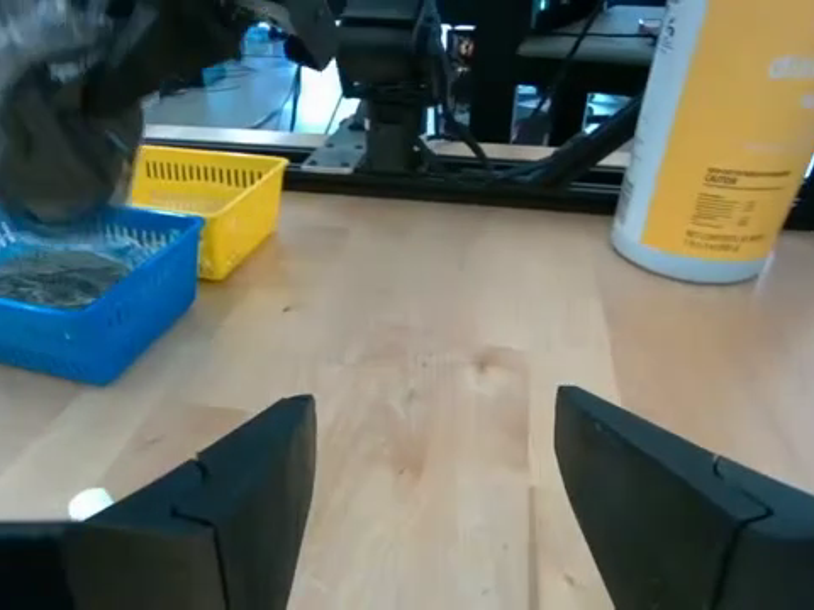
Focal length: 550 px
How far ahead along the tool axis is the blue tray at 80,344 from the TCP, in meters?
0.158 meters.

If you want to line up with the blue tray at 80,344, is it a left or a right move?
Left.

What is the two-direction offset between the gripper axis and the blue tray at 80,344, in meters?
Left by 0.164 meters; down by 0.056 meters.

